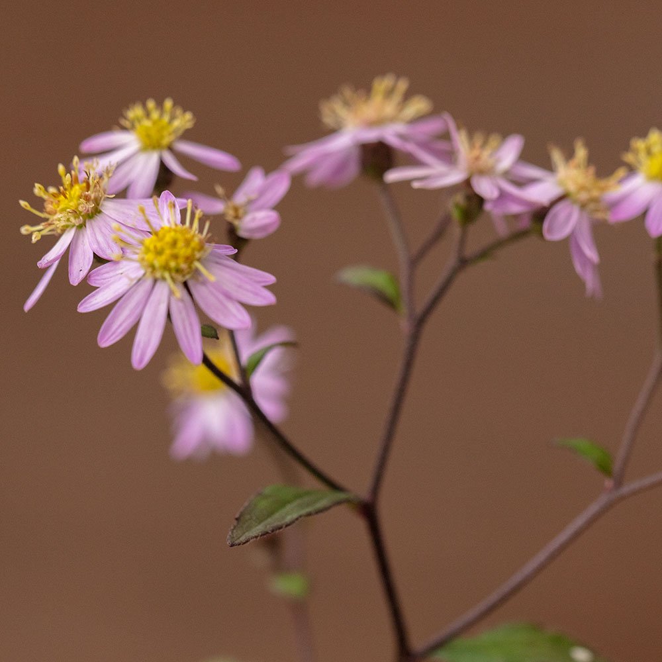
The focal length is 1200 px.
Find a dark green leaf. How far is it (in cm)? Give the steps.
Location: (281, 510)
Edge pixels: (228, 535), (353, 494)
Apparent span = √((353 − 228)² + (535 − 494)²) = 132 px
Real span ≈ 1.1 cm
Depth = focal length × real span / apparent span = 1200 × 1.1 / 132 = 10.0 cm
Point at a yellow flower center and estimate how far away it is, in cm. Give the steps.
Location: (374, 105)
Edge pixels: (321, 112), (428, 98)
Apparent span = √((428 − 321)² + (112 − 98)²) = 108 px
Real span ≈ 1.3 cm
Depth = focal length × real span / apparent span = 1200 × 1.3 / 108 = 14.4 cm
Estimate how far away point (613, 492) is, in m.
0.120
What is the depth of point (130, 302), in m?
0.099
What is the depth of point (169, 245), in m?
0.098
